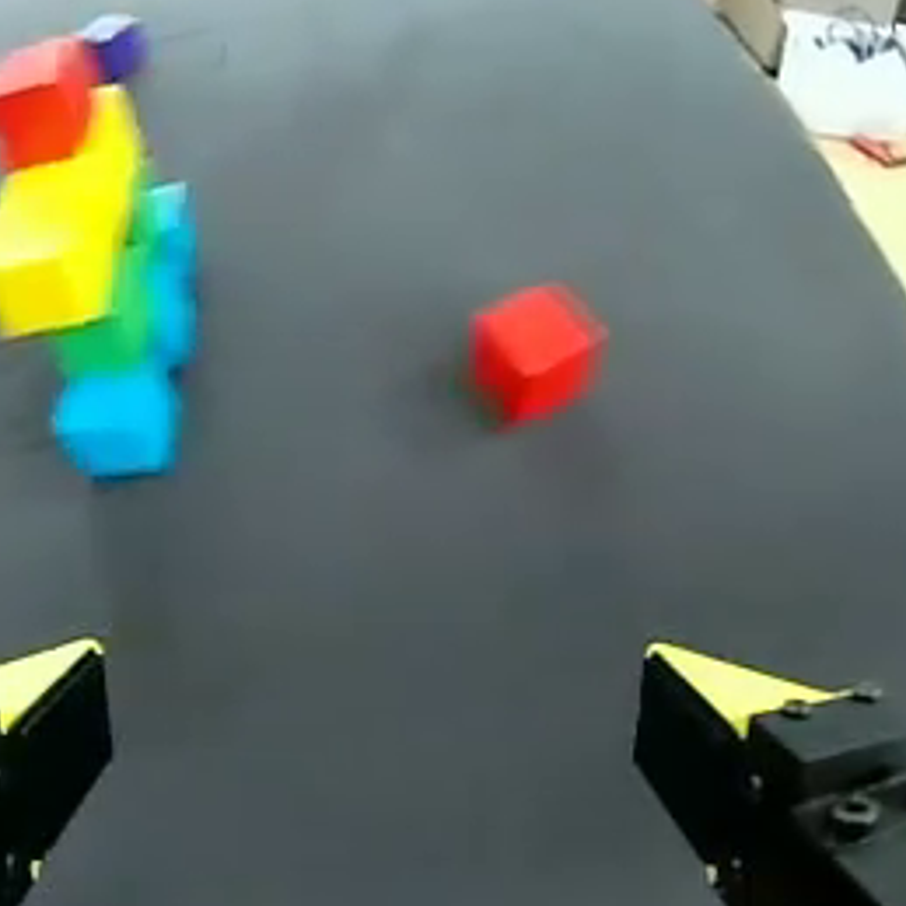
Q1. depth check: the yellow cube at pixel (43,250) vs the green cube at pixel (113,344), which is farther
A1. the green cube

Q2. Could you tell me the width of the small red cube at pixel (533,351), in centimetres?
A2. Looks like 5cm.

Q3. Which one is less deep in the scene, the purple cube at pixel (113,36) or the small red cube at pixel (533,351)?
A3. That would be the small red cube.

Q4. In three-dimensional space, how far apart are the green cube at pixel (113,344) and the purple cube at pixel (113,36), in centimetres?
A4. They're about 26cm apart.

